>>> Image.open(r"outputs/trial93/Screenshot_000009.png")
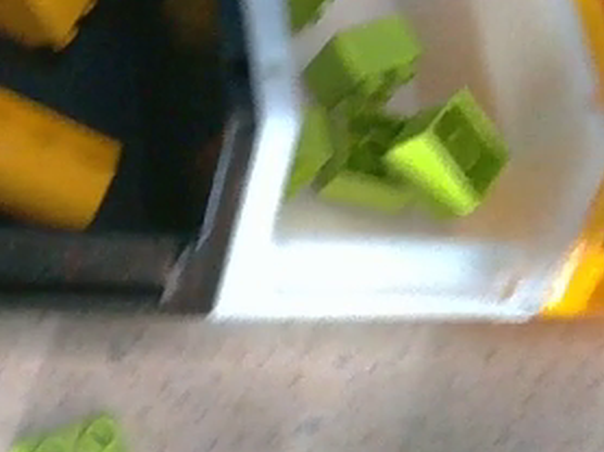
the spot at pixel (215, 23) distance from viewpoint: 9.4 inches
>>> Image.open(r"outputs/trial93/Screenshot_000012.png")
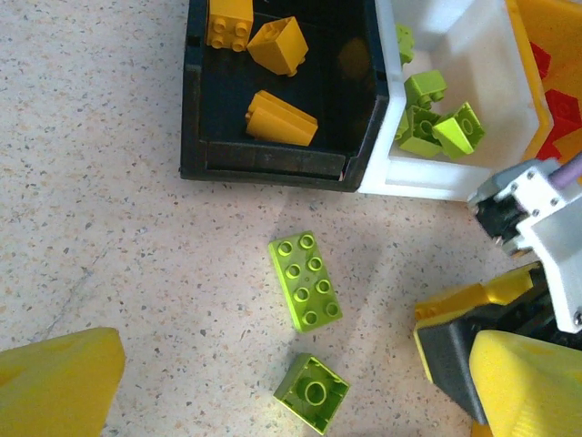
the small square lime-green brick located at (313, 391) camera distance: 8.3 inches
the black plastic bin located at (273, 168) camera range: 9.0 inches
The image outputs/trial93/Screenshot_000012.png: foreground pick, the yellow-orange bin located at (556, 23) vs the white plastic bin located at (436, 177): the white plastic bin
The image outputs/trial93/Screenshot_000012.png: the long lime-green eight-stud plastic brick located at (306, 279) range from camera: 9.3 inches
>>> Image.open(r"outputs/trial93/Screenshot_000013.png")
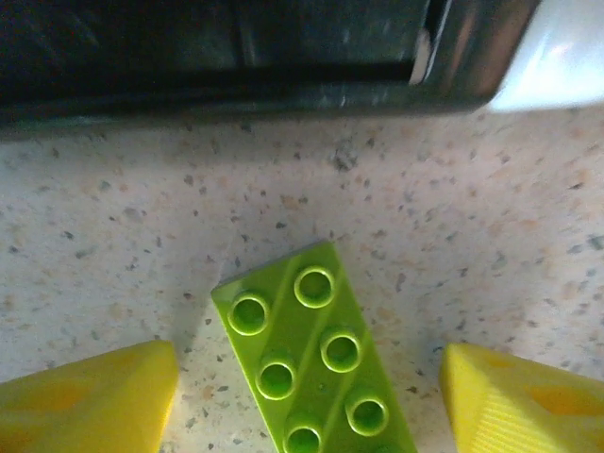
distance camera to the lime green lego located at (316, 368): 3.4 inches
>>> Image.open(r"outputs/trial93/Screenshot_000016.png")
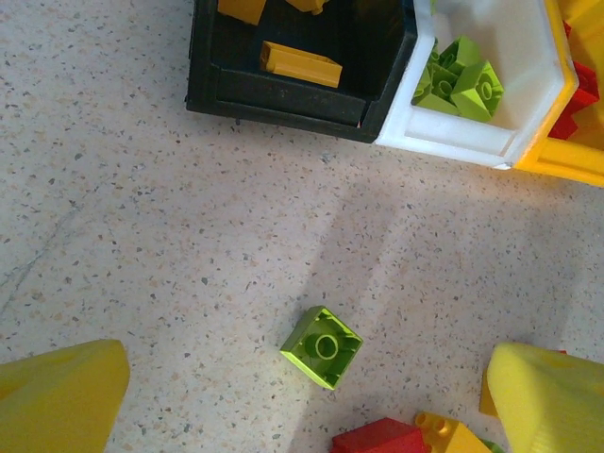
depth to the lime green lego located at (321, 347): 8.0 inches
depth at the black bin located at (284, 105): 8.4 inches
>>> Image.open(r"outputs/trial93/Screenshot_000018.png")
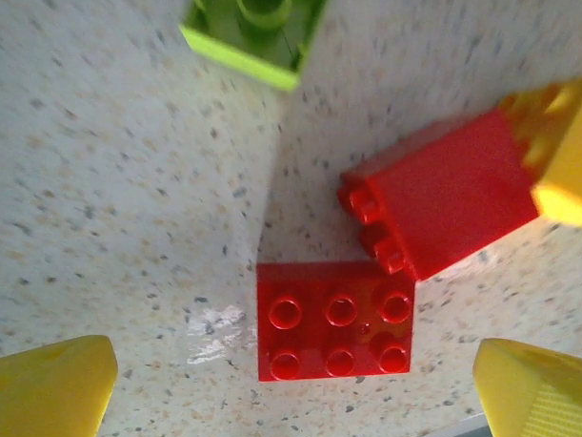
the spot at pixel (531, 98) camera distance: 4.3 inches
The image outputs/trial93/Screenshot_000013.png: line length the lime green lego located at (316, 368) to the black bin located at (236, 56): 2.7 inches
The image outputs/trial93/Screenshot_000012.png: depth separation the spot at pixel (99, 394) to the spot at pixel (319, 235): 7.0 inches
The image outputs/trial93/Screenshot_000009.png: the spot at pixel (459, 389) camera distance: 12.6 inches
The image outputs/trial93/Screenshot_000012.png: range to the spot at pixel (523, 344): 3.1 inches
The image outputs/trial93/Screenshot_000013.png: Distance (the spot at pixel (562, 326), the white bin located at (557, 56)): 2.9 inches
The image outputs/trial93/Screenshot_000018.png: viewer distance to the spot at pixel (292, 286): 4.2 inches
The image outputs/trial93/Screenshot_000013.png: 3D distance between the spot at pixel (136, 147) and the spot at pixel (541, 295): 4.5 inches
